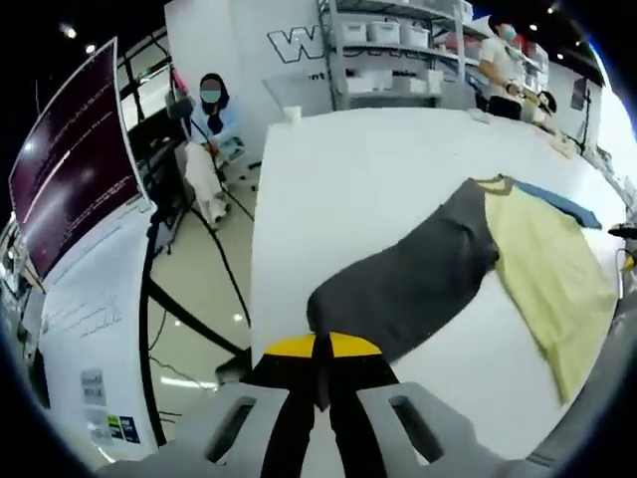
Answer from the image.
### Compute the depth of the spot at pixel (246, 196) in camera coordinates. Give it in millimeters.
From the lens, the spot at pixel (246, 196) is about 1854 millimeters away.

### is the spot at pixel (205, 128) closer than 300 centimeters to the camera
Yes

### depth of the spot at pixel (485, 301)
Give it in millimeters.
In this image, the depth of the spot at pixel (485, 301) is roughly 190 millimeters.

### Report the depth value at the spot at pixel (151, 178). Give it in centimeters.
The spot at pixel (151, 178) lies at roughly 129 centimeters from the camera.

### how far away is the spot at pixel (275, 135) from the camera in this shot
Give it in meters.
The range from the camera to the spot at pixel (275, 135) is 0.72 meters.

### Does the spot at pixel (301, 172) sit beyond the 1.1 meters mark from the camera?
No

